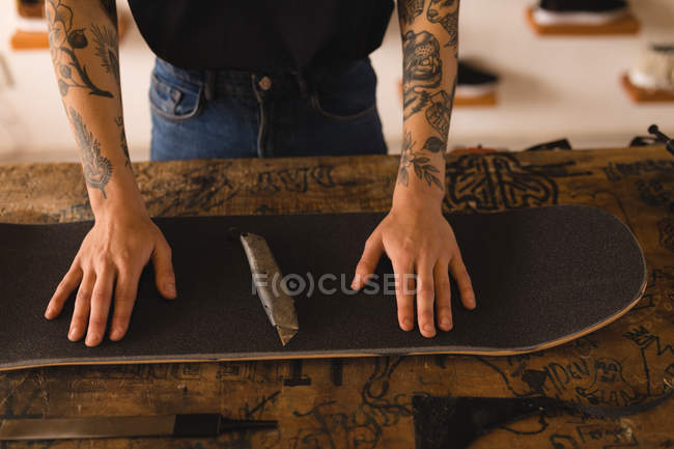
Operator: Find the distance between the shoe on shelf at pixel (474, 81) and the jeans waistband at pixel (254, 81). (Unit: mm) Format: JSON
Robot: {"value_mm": 1009}
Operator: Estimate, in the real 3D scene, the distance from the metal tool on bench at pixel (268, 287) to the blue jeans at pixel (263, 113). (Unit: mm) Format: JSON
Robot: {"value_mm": 332}
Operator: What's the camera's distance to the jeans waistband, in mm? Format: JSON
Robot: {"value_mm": 1042}
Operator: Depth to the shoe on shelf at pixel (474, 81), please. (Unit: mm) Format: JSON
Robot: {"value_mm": 1895}
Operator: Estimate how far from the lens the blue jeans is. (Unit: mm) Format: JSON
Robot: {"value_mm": 1069}
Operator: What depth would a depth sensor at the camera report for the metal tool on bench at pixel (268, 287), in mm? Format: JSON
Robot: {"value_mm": 857}
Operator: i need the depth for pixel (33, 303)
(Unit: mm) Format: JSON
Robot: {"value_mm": 856}
